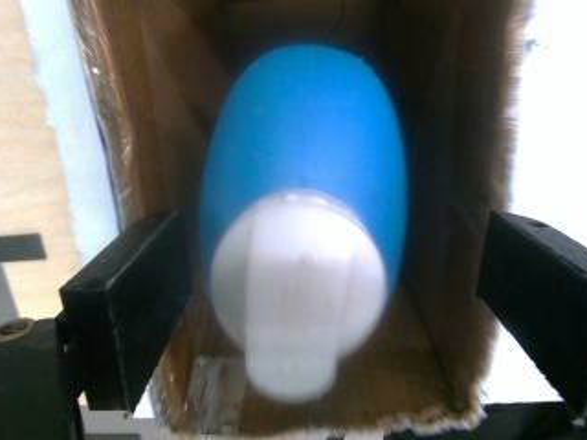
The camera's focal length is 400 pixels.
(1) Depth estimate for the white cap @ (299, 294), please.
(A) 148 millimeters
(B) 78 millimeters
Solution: B
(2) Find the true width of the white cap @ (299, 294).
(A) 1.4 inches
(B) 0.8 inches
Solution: A
